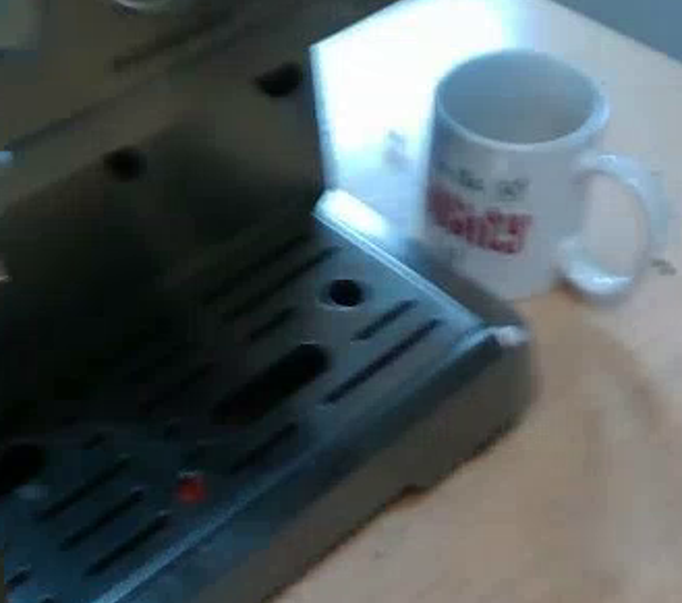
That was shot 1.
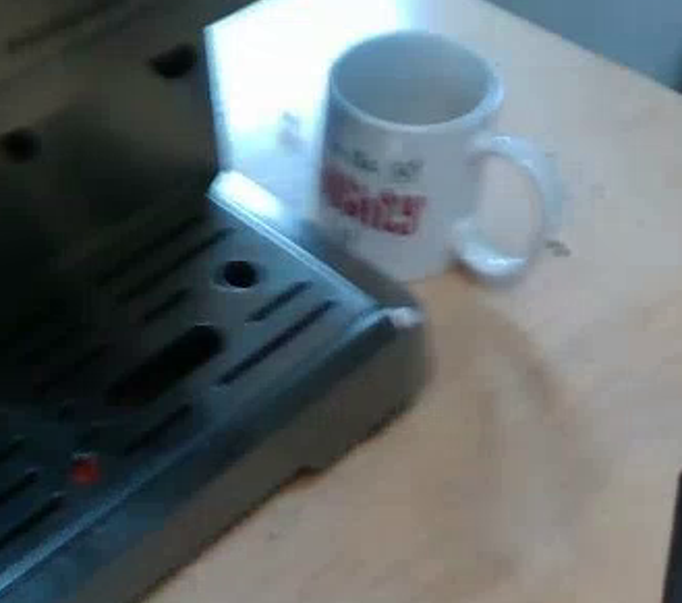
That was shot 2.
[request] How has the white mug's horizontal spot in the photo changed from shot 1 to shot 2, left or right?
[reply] left
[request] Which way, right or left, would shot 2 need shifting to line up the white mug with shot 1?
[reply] right
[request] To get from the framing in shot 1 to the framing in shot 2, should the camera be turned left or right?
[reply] right
